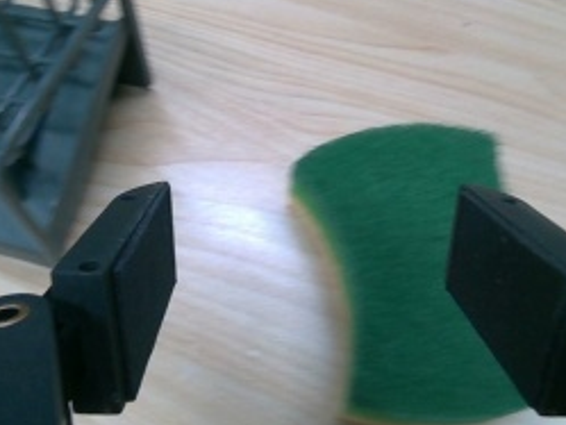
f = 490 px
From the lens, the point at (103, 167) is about 20.2 centimetres away.
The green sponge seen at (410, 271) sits 15.3 centimetres from the camera.
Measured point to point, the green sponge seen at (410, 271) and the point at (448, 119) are 9.6 centimetres apart.
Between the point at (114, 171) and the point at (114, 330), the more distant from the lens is the point at (114, 171).
